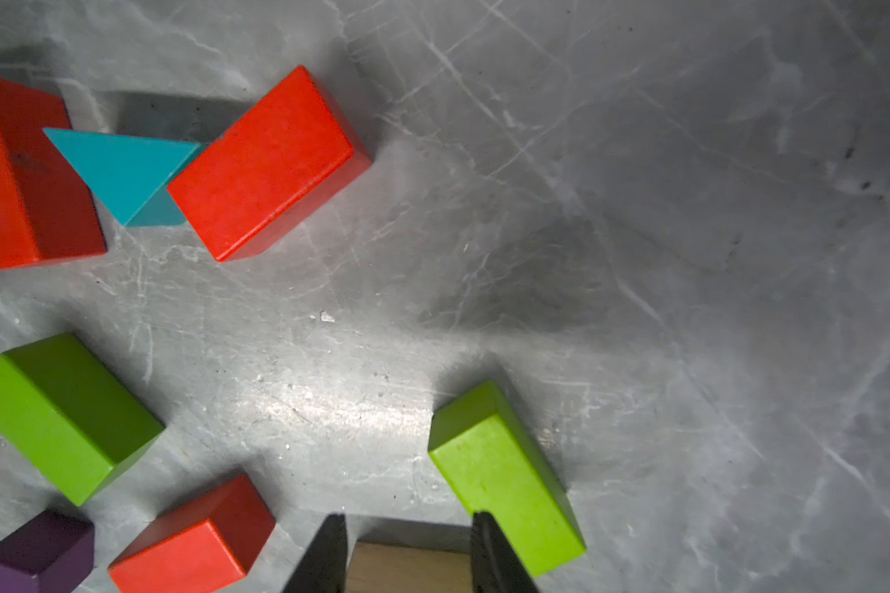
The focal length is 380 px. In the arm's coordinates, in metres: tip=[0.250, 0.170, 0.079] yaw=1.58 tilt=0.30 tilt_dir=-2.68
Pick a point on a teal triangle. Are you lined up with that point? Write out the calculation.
Teal triangle: pixel (123, 172)
Going straight down, the gripper lands at: (415, 411)
Offset right in the image ≈ -0.096 m
Offset up in the image ≈ 0.089 m
Image right, in the arm's axes = (cos(yaw), sin(yaw)) = (cos(1.58), sin(1.58)) = (-0.009, 1.000)
Image up, in the arm's axes = (-sin(yaw), cos(yaw)) = (-1.000, -0.009)
Move = offset right × image right + offset up × image up = -0.096 × (-0.009, 1.000) + 0.089 × (-1.000, -0.009) = (-0.088, -0.097) m
Target = tip + move = (0.250, 0.170) + (-0.088, -0.097) = (0.162, 0.073) m
Length of the move = √((-0.088)² + (-0.097)²) = 0.131 m
Lined up (within 0.02 m)? 0.131 ≥ 0.02, so no
